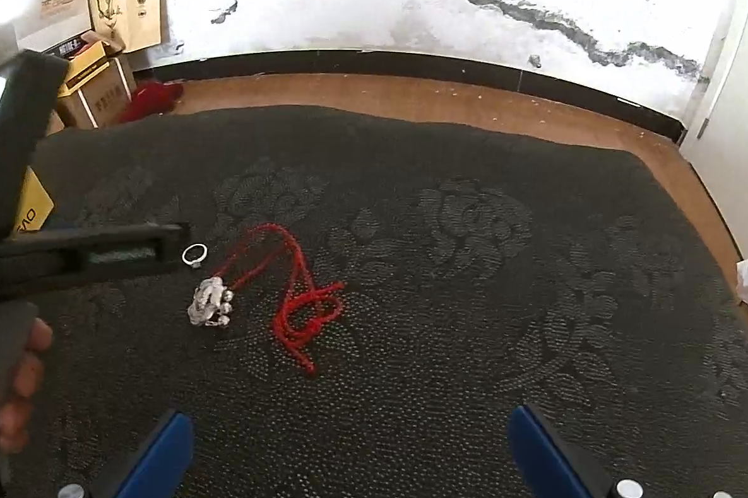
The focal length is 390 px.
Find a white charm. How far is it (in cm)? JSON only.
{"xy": [211, 301], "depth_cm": 22.8}
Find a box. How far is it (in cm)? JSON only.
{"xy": [99, 98], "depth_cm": 108.5}
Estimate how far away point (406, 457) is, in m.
0.19
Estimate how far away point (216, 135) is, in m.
0.35
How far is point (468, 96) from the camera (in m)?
1.24
